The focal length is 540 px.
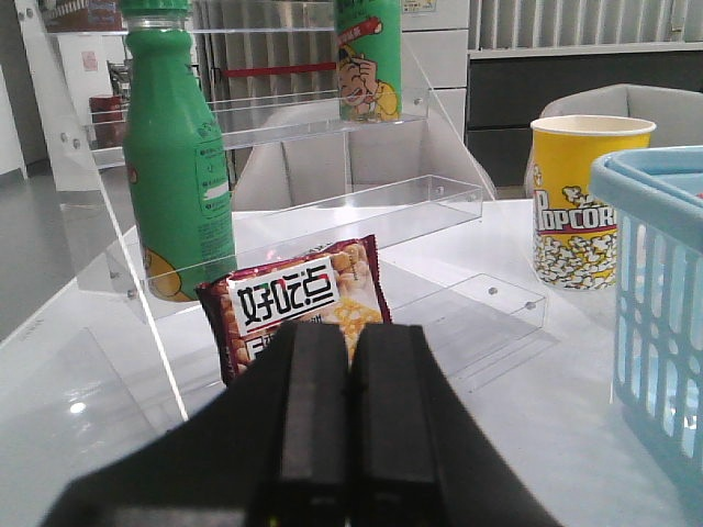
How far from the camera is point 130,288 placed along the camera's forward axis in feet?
1.177

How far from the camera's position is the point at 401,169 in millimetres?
1082

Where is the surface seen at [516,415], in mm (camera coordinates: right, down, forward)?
(122, 131, 403)

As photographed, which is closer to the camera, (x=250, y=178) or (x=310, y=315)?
(x=310, y=315)

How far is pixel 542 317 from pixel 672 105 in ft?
2.539

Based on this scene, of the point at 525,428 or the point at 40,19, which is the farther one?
the point at 40,19

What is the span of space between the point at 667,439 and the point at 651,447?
0.071 feet

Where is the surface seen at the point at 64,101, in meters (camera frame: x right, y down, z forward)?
(-0.217, -0.104, 0.409)

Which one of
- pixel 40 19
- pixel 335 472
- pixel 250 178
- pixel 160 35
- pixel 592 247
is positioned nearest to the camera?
pixel 335 472

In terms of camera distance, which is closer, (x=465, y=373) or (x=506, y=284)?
(x=465, y=373)

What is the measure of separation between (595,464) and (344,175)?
0.755 meters

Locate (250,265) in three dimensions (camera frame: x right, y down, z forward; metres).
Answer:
(-0.072, 0.018, 0.380)

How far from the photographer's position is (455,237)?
30.22 inches

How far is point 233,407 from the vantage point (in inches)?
3.13

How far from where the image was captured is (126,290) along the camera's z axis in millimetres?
370

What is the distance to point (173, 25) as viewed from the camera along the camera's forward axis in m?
0.337

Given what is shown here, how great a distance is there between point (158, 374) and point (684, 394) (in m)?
0.396

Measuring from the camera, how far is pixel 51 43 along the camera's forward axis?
1.362 ft

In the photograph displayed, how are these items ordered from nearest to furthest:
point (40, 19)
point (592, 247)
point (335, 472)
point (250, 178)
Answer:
point (335, 472) → point (40, 19) → point (592, 247) → point (250, 178)

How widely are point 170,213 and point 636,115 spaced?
3.495ft

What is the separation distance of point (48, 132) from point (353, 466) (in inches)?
19.15

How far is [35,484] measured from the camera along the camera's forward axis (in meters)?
0.357

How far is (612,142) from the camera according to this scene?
519 millimetres
